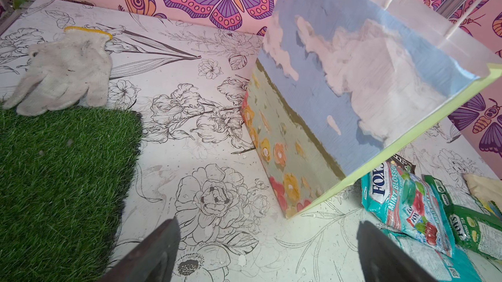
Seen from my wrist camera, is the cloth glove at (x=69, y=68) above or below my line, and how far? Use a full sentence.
In the end effector frame, the vertical misalignment between the approach axis and the cloth glove at (x=69, y=68) is 13mm up.
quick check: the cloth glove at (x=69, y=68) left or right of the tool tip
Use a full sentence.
The cloth glove at (x=69, y=68) lies to the gripper's left.
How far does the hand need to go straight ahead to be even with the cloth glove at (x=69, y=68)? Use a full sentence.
In the gripper's forward direction, the gap from the tips to the cloth glove at (x=69, y=68) measures 274mm.
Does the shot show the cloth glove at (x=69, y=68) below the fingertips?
No.
